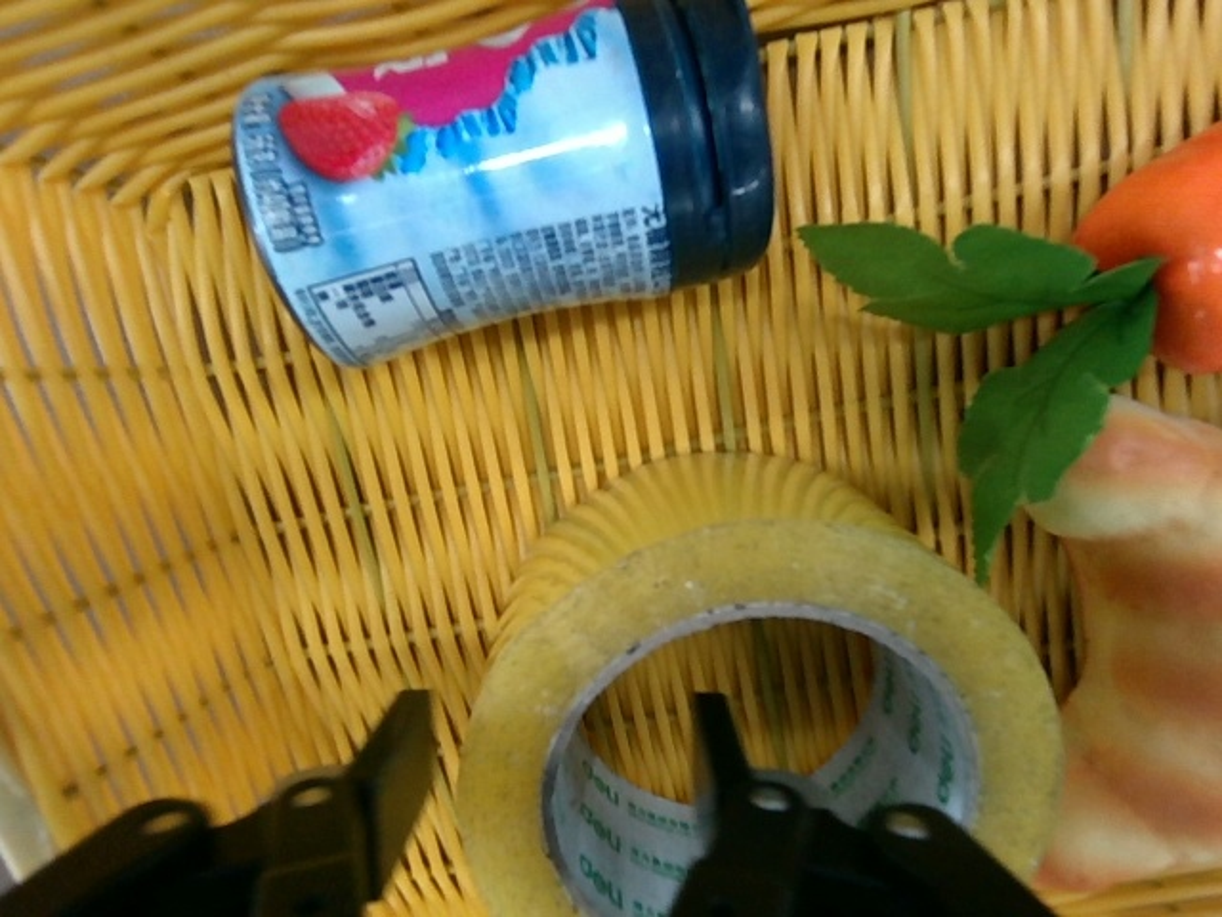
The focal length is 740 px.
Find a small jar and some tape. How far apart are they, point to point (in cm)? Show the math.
Small jar: at (579, 157), depth: about 10.7 cm
Tape: at (701, 545), depth: about 12.2 cm
Offset across the image: about 6.1 cm
Depth offset = 12.2 - 10.7 = 1.5 cm
Distance = sqrt(offset across the image^2 + depth offset^2) = sqrt(6.1^2 + 1.5^2) = 6.3 cm
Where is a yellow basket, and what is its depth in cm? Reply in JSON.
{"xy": [214, 488], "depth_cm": 16.7}
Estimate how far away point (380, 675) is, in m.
0.184
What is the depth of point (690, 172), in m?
0.109
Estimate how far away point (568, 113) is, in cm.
10.6
